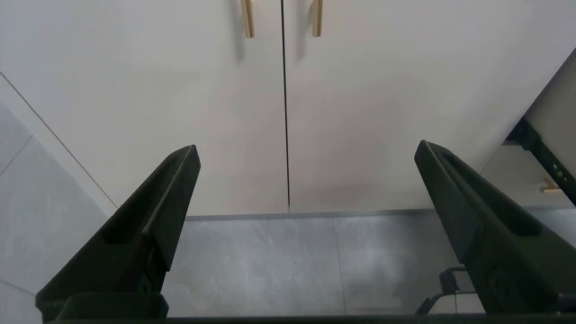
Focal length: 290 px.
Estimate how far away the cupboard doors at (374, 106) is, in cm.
47.1
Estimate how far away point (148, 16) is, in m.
0.339
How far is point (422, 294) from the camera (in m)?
0.657
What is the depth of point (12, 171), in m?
0.445
